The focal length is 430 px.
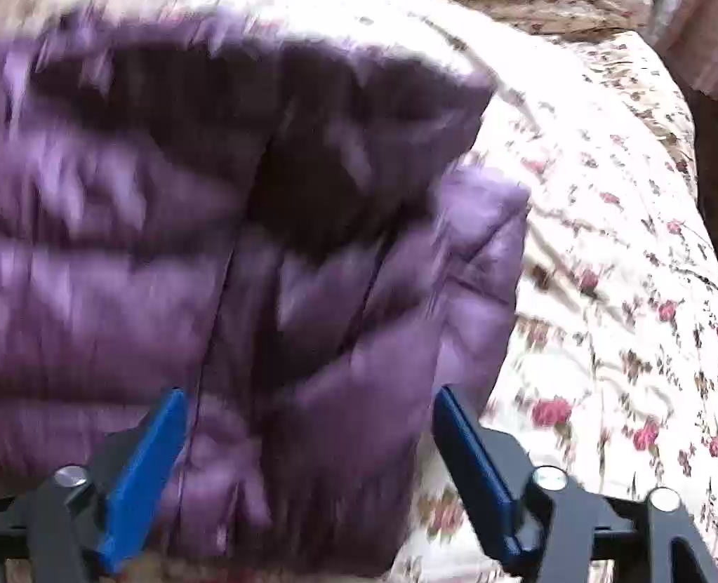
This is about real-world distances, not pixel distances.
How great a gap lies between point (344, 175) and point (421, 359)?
2.98 inches

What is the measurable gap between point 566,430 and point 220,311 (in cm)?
19.7

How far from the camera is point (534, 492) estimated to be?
72 mm

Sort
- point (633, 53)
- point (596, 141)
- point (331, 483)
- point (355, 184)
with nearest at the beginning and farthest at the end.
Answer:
point (331, 483) < point (355, 184) < point (596, 141) < point (633, 53)

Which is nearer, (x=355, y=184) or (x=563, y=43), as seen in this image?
(x=355, y=184)

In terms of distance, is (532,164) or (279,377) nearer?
(279,377)

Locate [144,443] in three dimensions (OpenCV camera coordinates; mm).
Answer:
(-45, 33, 81)

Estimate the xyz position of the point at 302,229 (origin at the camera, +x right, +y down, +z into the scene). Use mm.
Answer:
(-22, -25, 170)

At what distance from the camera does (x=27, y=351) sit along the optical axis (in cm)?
10.7

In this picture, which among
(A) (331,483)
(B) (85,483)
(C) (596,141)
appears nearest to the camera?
(B) (85,483)

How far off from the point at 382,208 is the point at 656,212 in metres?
0.34

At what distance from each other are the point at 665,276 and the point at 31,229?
430 millimetres

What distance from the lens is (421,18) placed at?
0.40 meters

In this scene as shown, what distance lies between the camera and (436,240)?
0.597 ft

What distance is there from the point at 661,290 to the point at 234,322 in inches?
13.32

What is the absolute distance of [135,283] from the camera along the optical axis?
0.13 m

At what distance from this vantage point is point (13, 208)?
0.370 feet

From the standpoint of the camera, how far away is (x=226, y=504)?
0.413 feet

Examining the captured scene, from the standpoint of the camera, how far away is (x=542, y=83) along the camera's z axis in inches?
15.93

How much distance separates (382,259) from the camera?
0.17 meters

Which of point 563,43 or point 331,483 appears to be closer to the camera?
point 331,483

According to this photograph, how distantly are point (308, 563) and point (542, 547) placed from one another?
0.340 ft

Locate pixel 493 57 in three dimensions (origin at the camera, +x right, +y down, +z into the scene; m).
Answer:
(0.148, -0.241, 0.390)
